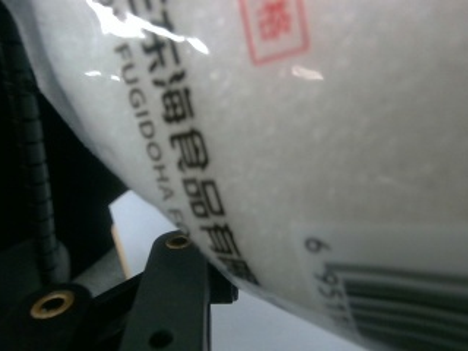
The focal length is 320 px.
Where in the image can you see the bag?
(357, 146)

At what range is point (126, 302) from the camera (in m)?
0.078

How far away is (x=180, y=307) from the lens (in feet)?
0.216

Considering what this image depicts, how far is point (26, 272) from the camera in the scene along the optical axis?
252mm

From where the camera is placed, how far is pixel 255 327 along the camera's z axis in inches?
8.33

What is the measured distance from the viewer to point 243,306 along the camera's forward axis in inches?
8.88

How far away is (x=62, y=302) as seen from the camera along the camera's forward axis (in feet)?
0.236

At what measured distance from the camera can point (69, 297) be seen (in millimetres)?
71
